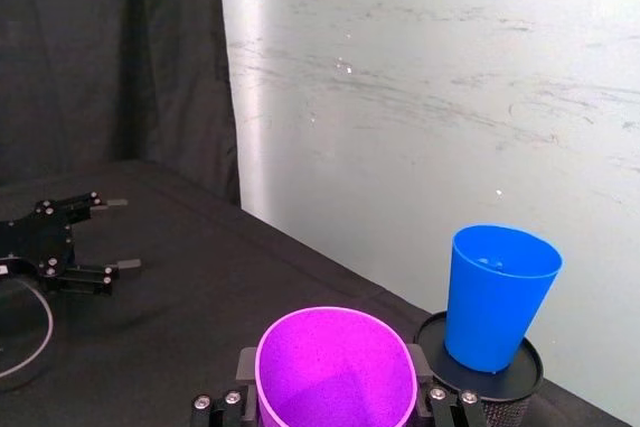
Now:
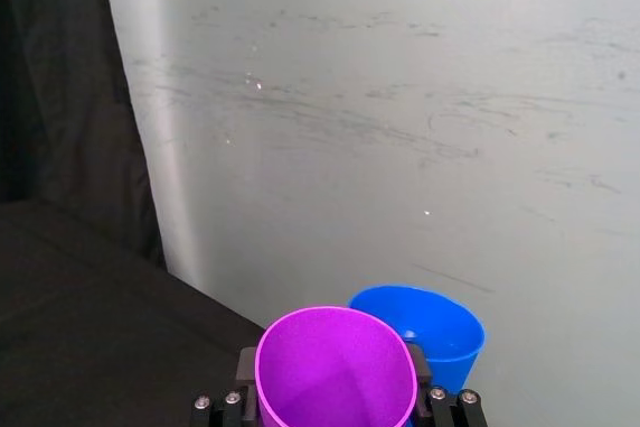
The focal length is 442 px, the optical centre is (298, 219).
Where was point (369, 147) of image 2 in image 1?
[450, 129]
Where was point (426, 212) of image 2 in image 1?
[499, 191]
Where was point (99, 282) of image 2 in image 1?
[213, 228]
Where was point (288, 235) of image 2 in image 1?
[361, 209]
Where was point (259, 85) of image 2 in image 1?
[349, 69]
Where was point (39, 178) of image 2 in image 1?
[147, 143]
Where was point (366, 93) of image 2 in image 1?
[452, 80]
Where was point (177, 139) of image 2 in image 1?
[263, 116]
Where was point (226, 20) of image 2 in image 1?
[324, 9]
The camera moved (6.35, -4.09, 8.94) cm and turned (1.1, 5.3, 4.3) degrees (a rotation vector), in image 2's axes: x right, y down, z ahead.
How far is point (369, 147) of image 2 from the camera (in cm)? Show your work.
Match in image 1: (450, 129)
Lens distortion: small
Corrected for the turn = (450, 129) rotated by (-1.1, -5.3, -4.3) degrees = (399, 131)
Parallax in x = 399 - 369 = 30 px
Pixels from centre = 399 - 298 = 101 px
Depth = (focal length * move right - pixels from centre * move ahead) / parallax = (442 * 6.35 - 101 * 8.94) / 30 = (2806.7 - 902.94) / 30 = 1903.76 / 30 = 63.5 cm
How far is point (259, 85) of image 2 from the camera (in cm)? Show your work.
Match in image 1: (349, 69)
Lens distortion: small
Corrected for the turn = (349, 69) rotated by (-1.1, -5.3, -4.3) degrees = (297, 77)
Parallax in x = 297 - 259 = 38 px
Pixels from centre = 297 - 298 = -1 px
Depth = (focal length * move right - pixels from centre * move ahead) / parallax = (442 * 6.35 - (-1) * 8.94) / 38 = (2806.7 - (-8.94)) / 38 = 2815.64 / 38 = 74.1 cm
